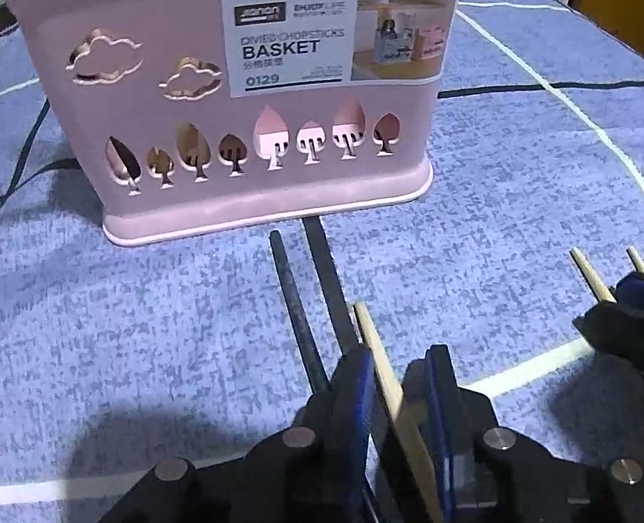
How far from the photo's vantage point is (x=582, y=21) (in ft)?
1.004

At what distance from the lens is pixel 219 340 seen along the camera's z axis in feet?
0.439

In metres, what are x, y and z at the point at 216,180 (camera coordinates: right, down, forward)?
(-0.040, -0.029, 0.150)

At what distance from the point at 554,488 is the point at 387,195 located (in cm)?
12.7

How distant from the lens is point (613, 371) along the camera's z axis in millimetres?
116

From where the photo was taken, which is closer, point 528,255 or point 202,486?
point 202,486

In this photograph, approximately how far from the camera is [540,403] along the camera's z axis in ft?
0.374

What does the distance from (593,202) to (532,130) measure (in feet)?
0.176

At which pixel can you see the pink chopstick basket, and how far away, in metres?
[270, 61], 0.114 metres

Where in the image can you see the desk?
(66, 318)

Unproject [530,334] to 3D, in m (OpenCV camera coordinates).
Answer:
(0.070, 0.026, 0.128)

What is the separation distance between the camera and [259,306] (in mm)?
140

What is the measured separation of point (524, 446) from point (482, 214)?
0.359 ft

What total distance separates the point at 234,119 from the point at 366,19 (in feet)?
0.172

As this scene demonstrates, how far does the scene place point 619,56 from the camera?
10.19 inches

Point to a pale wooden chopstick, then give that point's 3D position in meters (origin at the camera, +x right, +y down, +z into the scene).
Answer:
(394, 393), at (0.021, 0.040, 0.121)

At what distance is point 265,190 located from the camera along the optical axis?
6.18 inches

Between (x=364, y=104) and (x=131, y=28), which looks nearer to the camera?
(x=131, y=28)

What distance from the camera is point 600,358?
120mm

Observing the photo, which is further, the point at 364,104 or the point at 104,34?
the point at 364,104
